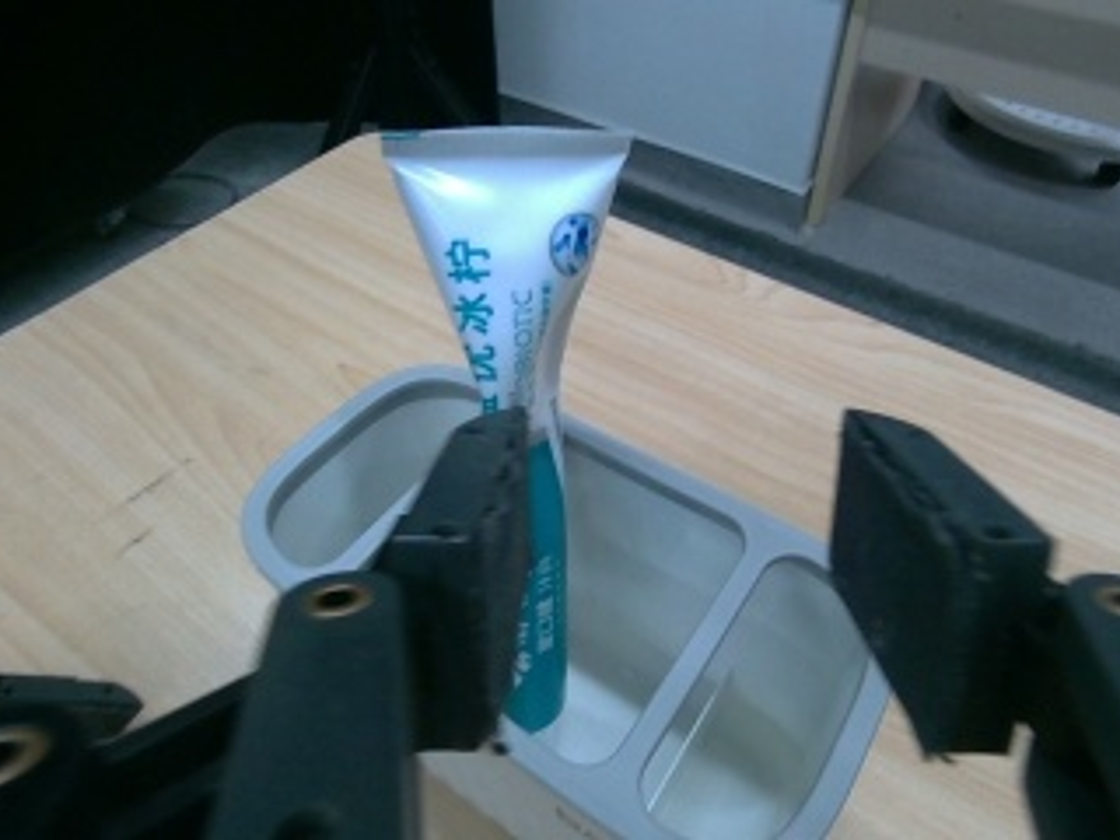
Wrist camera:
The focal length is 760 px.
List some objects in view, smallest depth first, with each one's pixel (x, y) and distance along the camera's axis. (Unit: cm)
- white toothpaste tube: [509, 222], 14.2 cm
- gray plastic organizer tray: [715, 603], 16.5 cm

